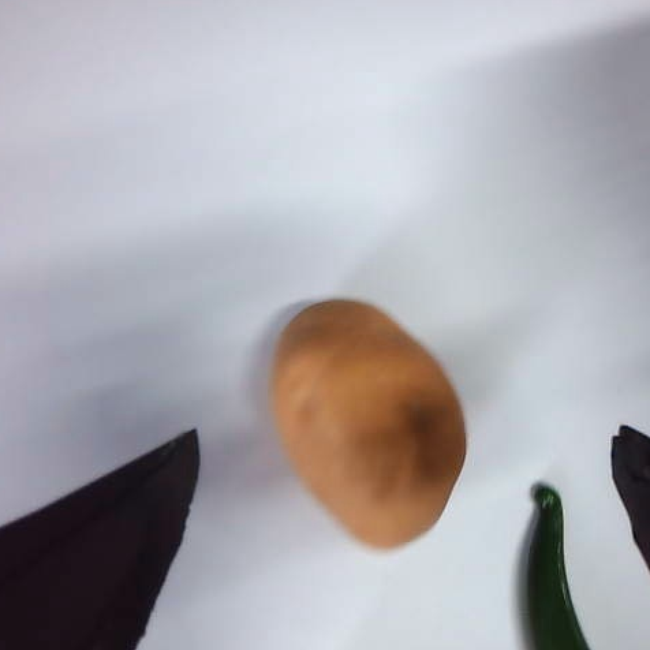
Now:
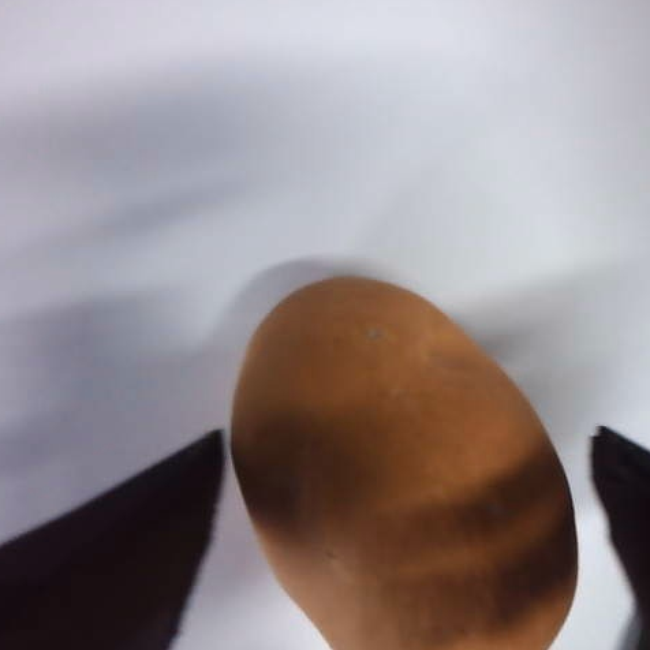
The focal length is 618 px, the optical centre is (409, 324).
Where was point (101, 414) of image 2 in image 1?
[184, 401]
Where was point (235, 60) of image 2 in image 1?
[267, 184]
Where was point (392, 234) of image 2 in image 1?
[368, 286]
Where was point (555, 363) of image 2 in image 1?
[477, 366]
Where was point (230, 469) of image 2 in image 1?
on the gripper
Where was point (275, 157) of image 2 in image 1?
[292, 241]
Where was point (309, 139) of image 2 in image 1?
[313, 230]
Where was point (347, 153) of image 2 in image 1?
[338, 238]
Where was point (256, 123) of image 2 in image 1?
[280, 221]
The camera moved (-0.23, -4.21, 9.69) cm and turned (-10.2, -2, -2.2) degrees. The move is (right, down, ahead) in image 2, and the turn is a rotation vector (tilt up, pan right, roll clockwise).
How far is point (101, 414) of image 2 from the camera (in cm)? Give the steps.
Same point in image 1: (184, 401)
Lens distortion: small
Without the rotation = (184, 401) rotated by (10.2, 2, 2.2) degrees = (209, 282)
Parallax in y = 282 - 414 = -132 px
Pixels from centre = 282 - 324 = -42 px
Depth = (focal length * move down - pixels from centre * move ahead) / parallax = (618 * (-4.21) - (-42) * 9.69) / (-132) = (-2601.78 - (-406.98)) / (-132) = -2194.8 / (-132) = 16.6 cm
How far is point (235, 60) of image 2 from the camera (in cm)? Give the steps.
Same point in image 1: (267, 184)
Lens distortion: small
Without the rotation = (267, 184) rotated by (10.2, 2, 2.2) degrees = (290, 58)
Parallax in x = 290 - 235 = 55 px
Pixels from centre = 290 - 409 = -119 px
Depth = (focal length * move right - pixels from centre * move ahead) / parallax = (618 * (-0.23) - (-119) * 9.69) / 55 = (-142.14 - (-1153.11)) / 55 = 1010.97 / 55 = 18.4 cm
